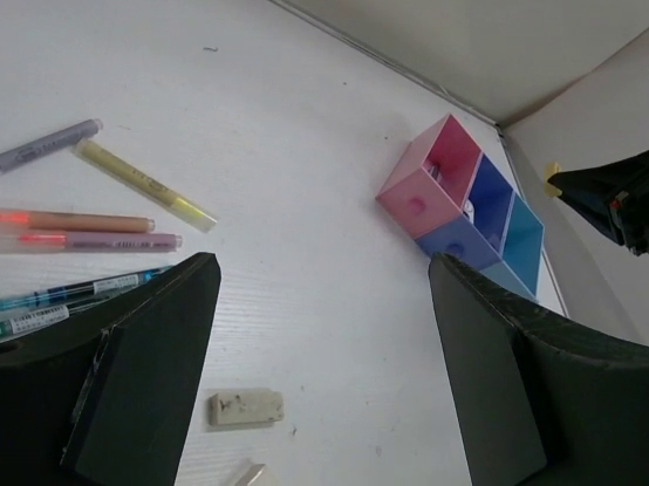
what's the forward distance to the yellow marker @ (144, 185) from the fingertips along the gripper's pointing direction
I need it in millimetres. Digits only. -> 159
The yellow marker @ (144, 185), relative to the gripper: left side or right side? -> left
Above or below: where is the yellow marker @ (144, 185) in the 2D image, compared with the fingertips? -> above
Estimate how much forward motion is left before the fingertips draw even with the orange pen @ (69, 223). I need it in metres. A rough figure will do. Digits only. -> 0.10
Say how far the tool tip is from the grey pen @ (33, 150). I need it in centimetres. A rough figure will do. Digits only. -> 27
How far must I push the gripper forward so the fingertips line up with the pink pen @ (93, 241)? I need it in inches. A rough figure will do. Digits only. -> 4
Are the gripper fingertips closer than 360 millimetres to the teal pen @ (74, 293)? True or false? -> true
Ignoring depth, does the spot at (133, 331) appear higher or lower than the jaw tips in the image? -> lower
